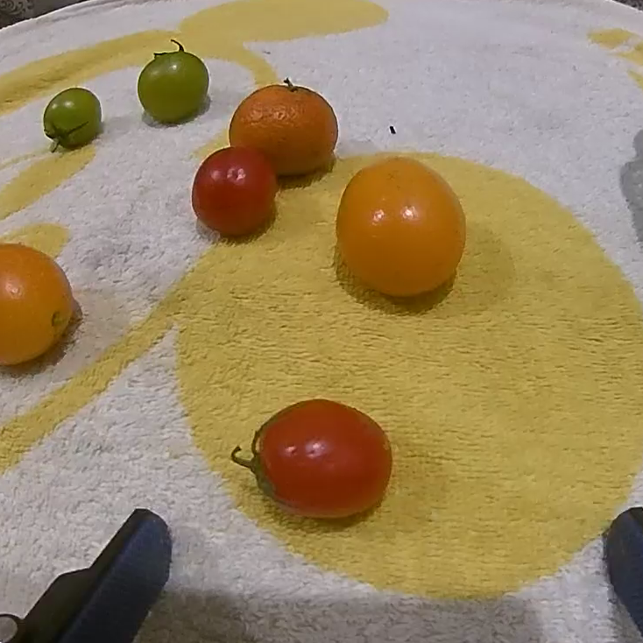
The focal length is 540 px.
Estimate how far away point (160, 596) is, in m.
0.102
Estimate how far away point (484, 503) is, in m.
0.115
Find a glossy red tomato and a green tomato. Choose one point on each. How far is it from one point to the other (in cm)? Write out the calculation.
Glossy red tomato: pixel (319, 457), depth ≈ 10.0 cm
Green tomato: pixel (173, 86), depth ≈ 20.6 cm
Offset in the image plane ≈ 16.5 cm
Depth offset = 20.6 - 10.0 = 10.6 cm
Straight-line distance = sqrt(offset in the image plane^2 + depth offset^2) = sqrt(16.5^2 + 10.6^2) = 19.6 cm
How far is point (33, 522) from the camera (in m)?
0.110
